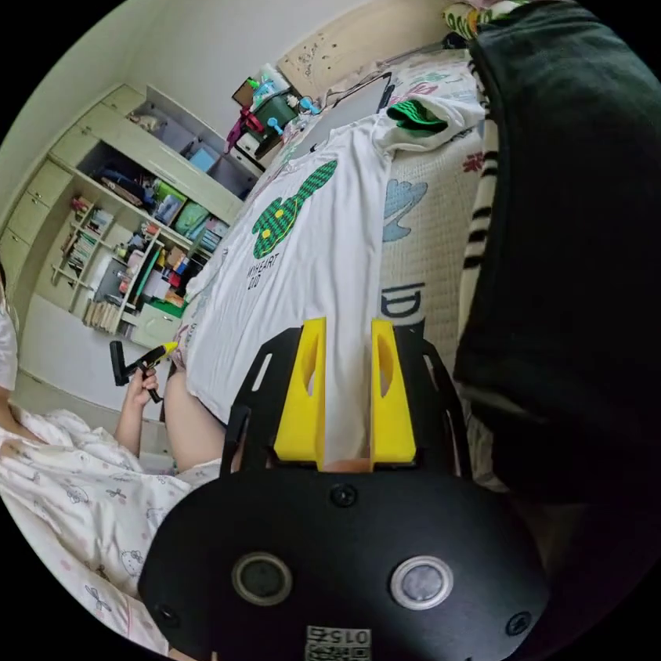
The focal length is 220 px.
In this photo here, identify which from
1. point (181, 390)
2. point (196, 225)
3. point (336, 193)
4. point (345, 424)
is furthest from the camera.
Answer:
point (196, 225)

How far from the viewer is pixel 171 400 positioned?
730 mm

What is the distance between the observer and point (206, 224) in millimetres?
3371

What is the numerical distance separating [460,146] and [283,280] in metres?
0.541

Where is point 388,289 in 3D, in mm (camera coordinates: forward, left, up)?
(339, -92, 65)

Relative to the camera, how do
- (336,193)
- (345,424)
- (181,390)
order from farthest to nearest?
(181,390) > (336,193) > (345,424)

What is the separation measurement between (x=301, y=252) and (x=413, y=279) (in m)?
0.311

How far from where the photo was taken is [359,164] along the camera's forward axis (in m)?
0.536

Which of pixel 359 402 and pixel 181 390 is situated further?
pixel 181 390

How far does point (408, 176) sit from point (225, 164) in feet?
15.846

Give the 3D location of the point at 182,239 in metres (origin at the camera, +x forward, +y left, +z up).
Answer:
(3.008, 2.439, 1.457)

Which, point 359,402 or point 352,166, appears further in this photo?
point 352,166

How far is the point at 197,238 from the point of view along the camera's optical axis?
109.20 inches

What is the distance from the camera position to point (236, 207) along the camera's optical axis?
11.807 ft

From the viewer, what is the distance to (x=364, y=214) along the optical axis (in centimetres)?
43.6

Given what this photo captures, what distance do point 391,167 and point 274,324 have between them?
19.49 inches

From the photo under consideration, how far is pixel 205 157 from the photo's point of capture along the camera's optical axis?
3065mm

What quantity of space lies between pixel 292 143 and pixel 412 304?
6.724 ft

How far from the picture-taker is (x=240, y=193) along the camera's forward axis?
3913mm

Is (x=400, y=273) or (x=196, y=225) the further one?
(x=196, y=225)

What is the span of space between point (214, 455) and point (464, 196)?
0.988m

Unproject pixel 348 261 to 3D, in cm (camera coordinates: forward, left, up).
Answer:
(41.4, -3.3, 13.2)

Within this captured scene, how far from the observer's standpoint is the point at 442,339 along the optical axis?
0.256 m
